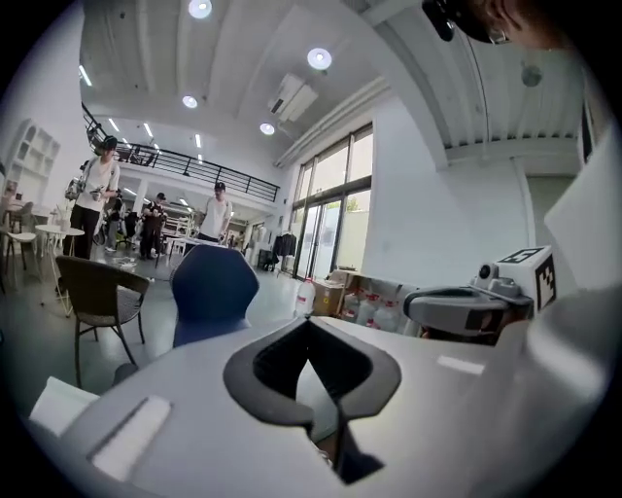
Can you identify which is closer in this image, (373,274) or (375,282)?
(375,282)

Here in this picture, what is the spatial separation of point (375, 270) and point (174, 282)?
2420mm

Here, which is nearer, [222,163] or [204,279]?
[204,279]

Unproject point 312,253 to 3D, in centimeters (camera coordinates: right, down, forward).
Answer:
(14.3, 19.8, 399.8)

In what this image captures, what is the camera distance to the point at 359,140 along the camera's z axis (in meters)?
3.388

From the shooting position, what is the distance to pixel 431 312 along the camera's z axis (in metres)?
0.095

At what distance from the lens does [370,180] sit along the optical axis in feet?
9.054

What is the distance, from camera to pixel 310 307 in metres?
2.032

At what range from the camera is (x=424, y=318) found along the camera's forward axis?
9.9 cm

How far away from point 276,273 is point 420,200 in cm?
419.2

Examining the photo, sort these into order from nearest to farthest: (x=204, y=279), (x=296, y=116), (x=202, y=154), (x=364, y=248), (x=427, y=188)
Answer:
(x=204, y=279) → (x=427, y=188) → (x=364, y=248) → (x=296, y=116) → (x=202, y=154)

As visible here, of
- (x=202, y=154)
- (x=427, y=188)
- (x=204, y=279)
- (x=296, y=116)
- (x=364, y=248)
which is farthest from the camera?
(x=202, y=154)

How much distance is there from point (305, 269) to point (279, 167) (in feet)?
15.647

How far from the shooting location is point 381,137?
7.902 ft

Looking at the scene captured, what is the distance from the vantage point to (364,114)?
287.7cm

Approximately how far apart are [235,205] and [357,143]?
196.74 inches

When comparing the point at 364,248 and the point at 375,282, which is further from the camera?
the point at 364,248

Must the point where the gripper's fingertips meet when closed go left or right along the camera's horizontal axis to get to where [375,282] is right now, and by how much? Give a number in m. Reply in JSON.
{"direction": "right", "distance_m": 0.927}

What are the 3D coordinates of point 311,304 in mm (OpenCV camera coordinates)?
(62, 860, 2052)

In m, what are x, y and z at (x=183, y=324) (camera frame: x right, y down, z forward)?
(-0.593, 0.375, 0.527)

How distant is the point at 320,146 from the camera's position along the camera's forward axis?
4.371m

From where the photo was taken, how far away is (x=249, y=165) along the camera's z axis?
17.570 feet

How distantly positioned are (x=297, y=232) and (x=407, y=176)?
3.507 m

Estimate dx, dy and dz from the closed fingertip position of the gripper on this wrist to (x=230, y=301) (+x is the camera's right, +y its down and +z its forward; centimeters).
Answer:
(-42.4, 24.6, 61.0)

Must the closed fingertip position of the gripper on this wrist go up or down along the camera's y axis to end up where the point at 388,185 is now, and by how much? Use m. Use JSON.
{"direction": "up", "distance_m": 1.106}

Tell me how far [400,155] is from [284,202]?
424.2 cm

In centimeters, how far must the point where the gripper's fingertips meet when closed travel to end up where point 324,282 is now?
214.3
